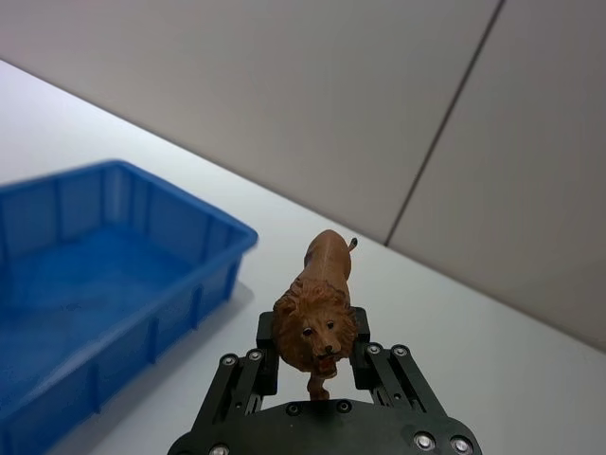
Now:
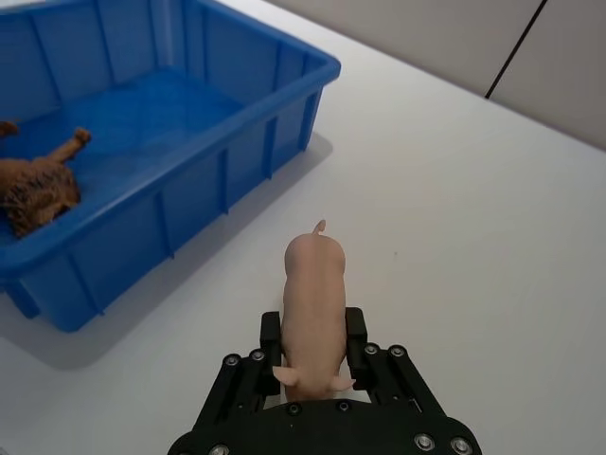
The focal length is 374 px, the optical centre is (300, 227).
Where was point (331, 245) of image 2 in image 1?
hidden
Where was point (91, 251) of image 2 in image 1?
[25, 421]
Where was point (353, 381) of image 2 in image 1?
on the gripper
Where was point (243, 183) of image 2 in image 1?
[171, 336]
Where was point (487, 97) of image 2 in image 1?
[386, 245]
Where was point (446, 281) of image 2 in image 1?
hidden
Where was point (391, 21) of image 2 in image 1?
[307, 183]
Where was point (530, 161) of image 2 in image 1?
[419, 302]
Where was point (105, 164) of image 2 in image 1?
[43, 318]
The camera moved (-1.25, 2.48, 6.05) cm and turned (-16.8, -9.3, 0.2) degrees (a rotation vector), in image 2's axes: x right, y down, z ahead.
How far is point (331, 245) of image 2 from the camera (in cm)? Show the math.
Match in image 1: hidden, so can't triangulate
Estimated depth ~ 17.7 cm
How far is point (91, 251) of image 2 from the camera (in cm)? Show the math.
Match in image 1: (25, 421)
Lens distortion: small
Without the rotation = (25, 421) rotated by (16.8, 9.3, -0.2) degrees = (129, 287)
Disparity in x = 129 - 91 = 38 px
Pixels from centre = 129 - 300 = -171 px
Depth = (focal length * move right - pixels from centre * move ahead) / disparity = (374 * (-1.25) - (-171) * 6.05) / 38 = (-467.5 - (-1034.55)) / 38 = 567.05 / 38 = 14.9 cm
